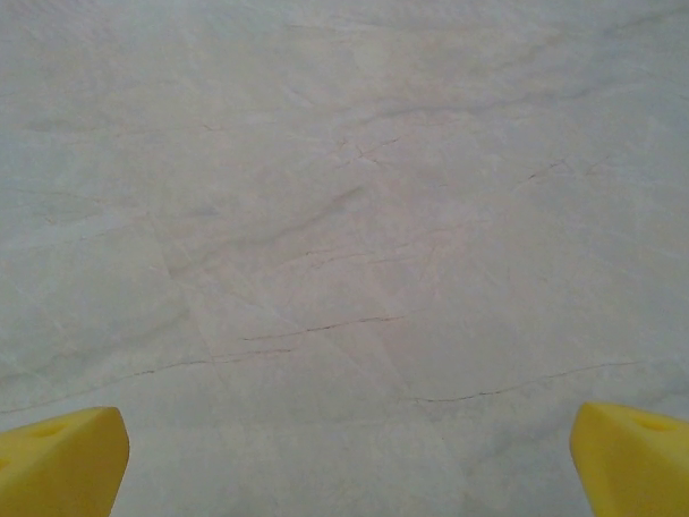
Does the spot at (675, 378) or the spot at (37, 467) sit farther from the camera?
The spot at (675, 378)
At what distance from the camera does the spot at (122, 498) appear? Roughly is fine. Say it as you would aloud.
Fourteen centimetres
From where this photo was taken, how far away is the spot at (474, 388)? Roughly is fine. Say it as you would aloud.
Sixteen centimetres
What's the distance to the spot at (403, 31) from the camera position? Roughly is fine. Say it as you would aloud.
Twenty-nine centimetres
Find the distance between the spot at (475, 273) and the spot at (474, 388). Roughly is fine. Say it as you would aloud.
Five centimetres
